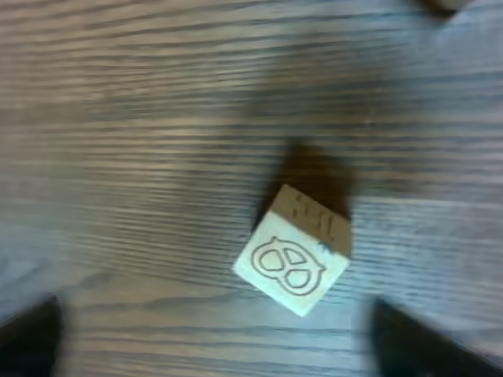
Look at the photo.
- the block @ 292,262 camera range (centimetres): 11.1
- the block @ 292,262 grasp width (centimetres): 2.9
